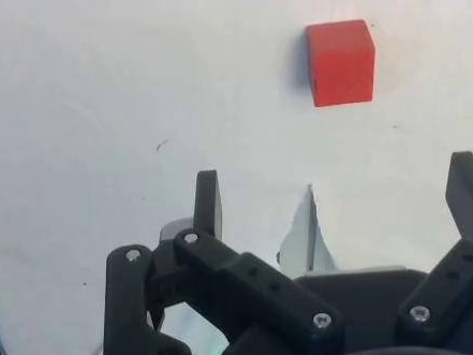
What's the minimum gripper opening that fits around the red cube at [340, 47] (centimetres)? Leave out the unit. 5.1
